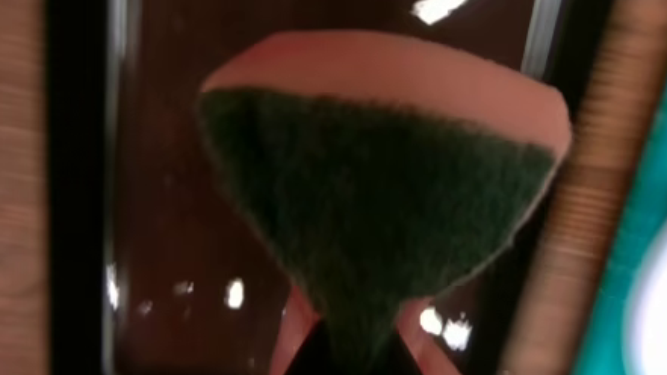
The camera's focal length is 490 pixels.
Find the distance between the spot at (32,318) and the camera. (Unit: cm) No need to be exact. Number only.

25

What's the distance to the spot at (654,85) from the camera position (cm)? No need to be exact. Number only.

20

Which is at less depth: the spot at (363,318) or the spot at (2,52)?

spot at (363,318)

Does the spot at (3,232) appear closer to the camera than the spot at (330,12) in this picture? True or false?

false

